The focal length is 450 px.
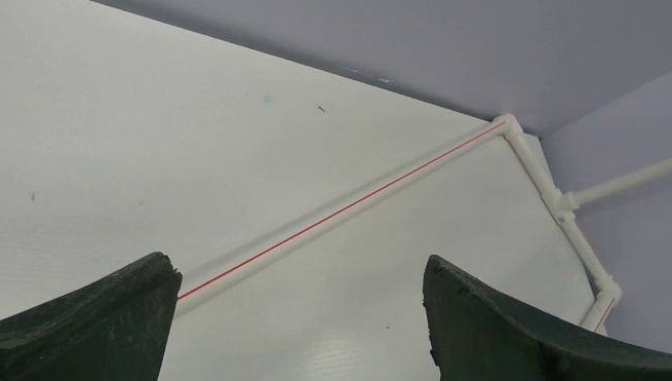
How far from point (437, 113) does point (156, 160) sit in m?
0.505

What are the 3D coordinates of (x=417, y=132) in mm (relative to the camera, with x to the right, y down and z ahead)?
(130, -92, 735)

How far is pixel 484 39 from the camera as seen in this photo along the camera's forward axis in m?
0.689

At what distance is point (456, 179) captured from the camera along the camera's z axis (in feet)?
2.443

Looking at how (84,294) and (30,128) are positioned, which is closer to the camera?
(84,294)

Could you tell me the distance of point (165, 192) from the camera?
1.466ft

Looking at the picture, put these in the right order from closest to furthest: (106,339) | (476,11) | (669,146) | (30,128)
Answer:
(106,339), (30,128), (476,11), (669,146)

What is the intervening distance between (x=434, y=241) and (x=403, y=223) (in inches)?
2.38

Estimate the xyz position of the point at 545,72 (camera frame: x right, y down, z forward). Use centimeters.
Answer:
(35.7, -20.1, 78.9)

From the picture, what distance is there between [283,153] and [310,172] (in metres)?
0.042

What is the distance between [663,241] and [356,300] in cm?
63.9

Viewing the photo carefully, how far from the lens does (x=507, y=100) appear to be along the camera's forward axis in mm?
856

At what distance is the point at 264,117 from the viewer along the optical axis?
0.565 metres

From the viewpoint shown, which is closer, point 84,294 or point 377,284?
point 84,294

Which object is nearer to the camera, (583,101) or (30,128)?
(30,128)

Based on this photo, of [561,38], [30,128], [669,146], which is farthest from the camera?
[669,146]

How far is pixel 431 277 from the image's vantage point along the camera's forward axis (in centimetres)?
13.8

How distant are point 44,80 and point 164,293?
1.305 feet

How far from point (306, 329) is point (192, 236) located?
0.156m

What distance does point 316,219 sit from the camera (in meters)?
0.541

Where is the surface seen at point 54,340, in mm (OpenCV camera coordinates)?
(-51, 27, 76)

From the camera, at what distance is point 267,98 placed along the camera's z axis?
58.0 centimetres

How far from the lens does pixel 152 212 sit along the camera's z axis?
430mm
